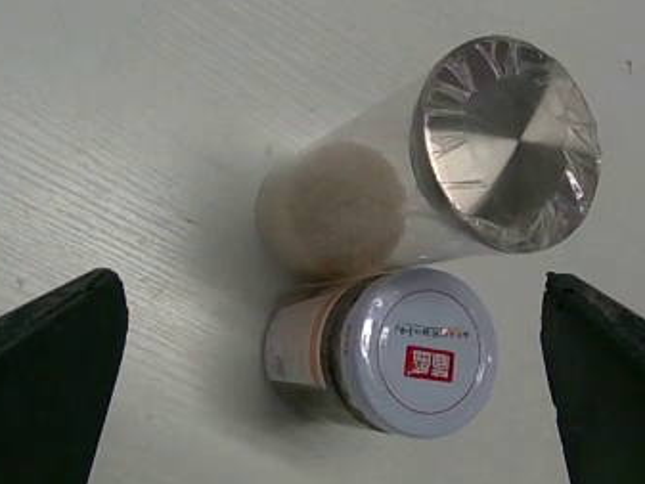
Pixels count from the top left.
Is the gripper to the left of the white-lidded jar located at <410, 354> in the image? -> yep
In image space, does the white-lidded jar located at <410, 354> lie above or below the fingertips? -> below
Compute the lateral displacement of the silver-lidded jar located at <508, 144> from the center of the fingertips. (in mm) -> right by 51 millimeters
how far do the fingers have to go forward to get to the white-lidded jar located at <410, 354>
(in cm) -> 5 centimeters
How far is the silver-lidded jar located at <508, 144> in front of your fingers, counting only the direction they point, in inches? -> 3 inches
